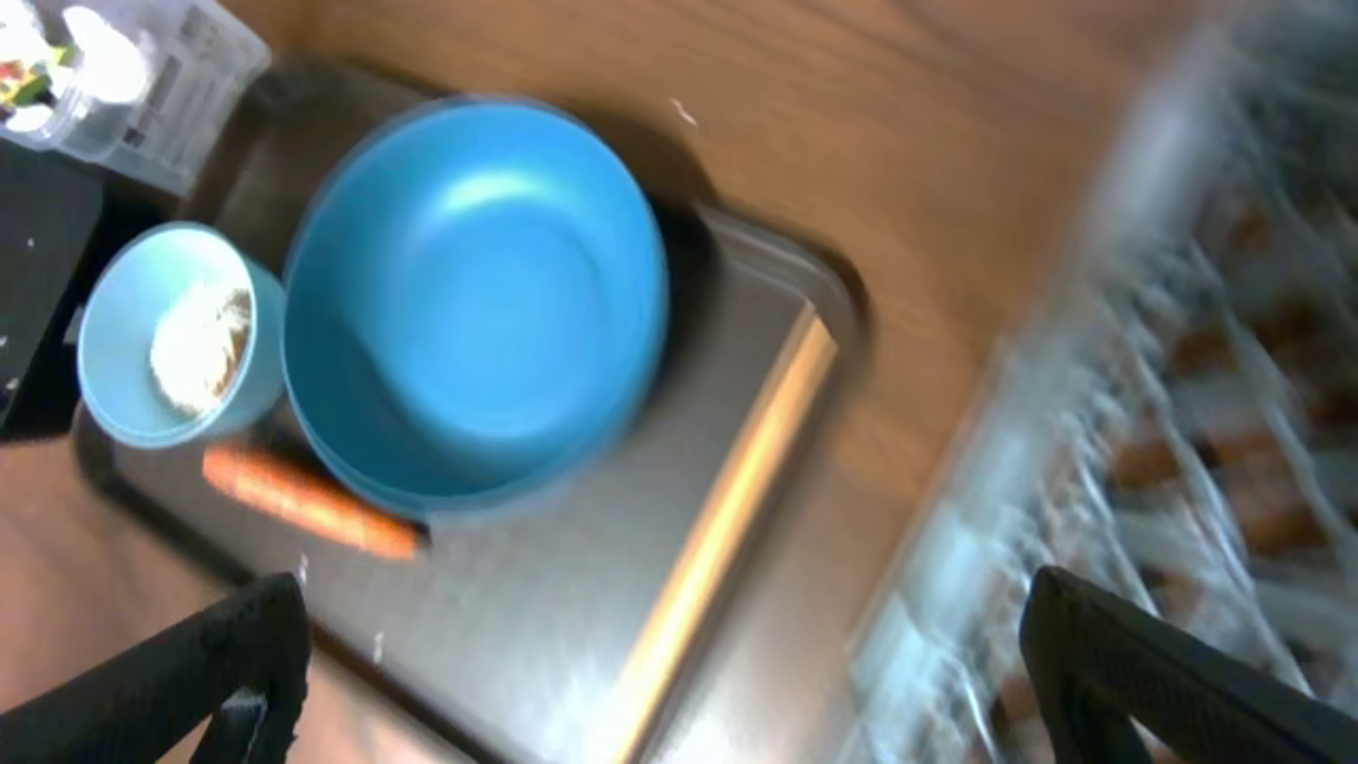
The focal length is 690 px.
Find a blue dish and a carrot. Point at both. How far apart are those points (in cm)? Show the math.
Blue dish: at (474, 317), depth ~ 37.3 cm
Carrot: at (251, 476), depth ~ 36.8 cm
Offset in the image plane ~ 14.7 cm
Depth offset = 37.3 - 36.8 = 0.5 cm
Total distance = sqrt(offset in the image plane**2 + depth offset**2) = sqrt(14.7**2 + 0.5**2) = 14.7 cm
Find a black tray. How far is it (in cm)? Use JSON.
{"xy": [535, 624], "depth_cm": 34.6}
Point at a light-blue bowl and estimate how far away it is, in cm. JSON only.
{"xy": [181, 255], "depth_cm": 38.5}
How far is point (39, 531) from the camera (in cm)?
43.4
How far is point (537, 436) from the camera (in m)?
0.352
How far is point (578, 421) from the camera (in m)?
0.339
